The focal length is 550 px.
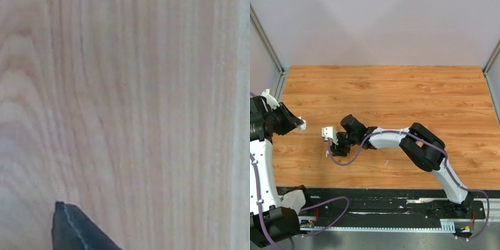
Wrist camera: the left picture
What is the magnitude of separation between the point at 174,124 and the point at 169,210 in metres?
0.025

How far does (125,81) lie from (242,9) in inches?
1.74

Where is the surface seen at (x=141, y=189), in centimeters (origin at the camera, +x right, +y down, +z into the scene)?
(0.4, 1.9, 16.3)

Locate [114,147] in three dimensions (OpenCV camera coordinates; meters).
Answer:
(-0.004, 0.007, 0.163)

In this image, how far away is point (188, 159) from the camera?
169mm

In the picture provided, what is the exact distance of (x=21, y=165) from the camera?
155 millimetres

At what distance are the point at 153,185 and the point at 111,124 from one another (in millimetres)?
21

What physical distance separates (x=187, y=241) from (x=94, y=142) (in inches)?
1.52

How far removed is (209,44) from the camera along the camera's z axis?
178 mm

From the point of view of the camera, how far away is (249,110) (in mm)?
177

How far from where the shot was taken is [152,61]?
0.172 meters

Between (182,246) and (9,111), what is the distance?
6.2 centimetres

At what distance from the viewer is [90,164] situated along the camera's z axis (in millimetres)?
160

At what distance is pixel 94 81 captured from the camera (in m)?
0.165

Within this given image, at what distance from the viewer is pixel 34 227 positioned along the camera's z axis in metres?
0.152

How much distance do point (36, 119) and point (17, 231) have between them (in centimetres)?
3.2

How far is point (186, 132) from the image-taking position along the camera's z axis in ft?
0.559

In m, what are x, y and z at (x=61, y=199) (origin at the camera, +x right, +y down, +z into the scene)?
(-0.018, 0.021, 0.156)
